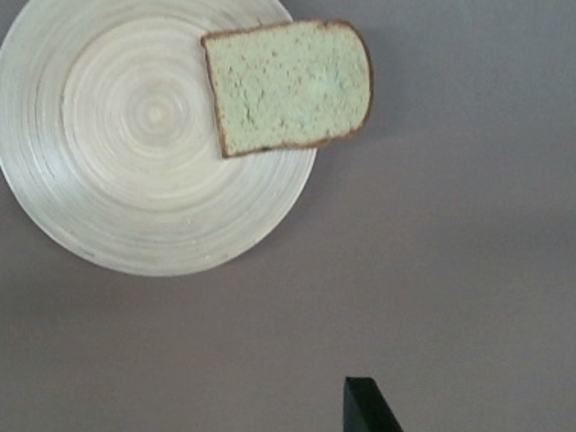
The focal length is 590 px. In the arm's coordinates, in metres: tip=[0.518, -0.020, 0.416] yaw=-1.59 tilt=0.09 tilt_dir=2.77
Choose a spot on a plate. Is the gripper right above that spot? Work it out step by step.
Plate: at (105, 137)
Spot straight below the gripper: (211, 160)
Offset right in the picture ≈ -0.102 m
Offset up in the picture ≈ 0.024 m
Picture right, in the arm's axes = (cos(yaw), sin(yaw)) = (cos(-1.59), sin(-1.59)) = (-0.019, -1.000)
Picture up, in the arm's axes = (-sin(yaw), cos(yaw)) = (1.000, -0.019)
Move = offset right × picture right + offset up × picture up = -0.102 × (-0.019, -1.000) + 0.024 × (1.000, -0.019) = (0.026, 0.102) m
Target = tip + move = (0.518, -0.020) + (0.026, 0.102) = (0.544, 0.082) m
Distance to move = √(0.026² + 0.102²) = 0.105 m
Lined up (within 0.02 m)? 0.105 ≥ 0.02, so no
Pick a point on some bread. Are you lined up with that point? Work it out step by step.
Bread: at (291, 81)
Spot straight below the gripper: (211, 160)
Offset right in the picture ≈ 0.072 m
Offset up in the picture ≈ 0.074 m
Picture right, in the arm's axes = (cos(yaw), sin(yaw)) = (cos(-1.59), sin(-1.59)) = (-0.019, -1.000)
Picture up, in the arm's axes = (-sin(yaw), cos(yaw)) = (1.000, -0.019)
Move = offset right × picture right + offset up × picture up = 0.072 × (-0.019, -1.000) + 0.074 × (1.000, -0.019) = (0.073, -0.073) m
Target = tip + move = (0.518, -0.020) + (0.073, -0.073) = (0.591, -0.093) m
Distance to move = √(0.073² + (-0.073)²) = 0.103 m
Lined up (within 0.02 m)? 0.103 ≥ 0.02, so no
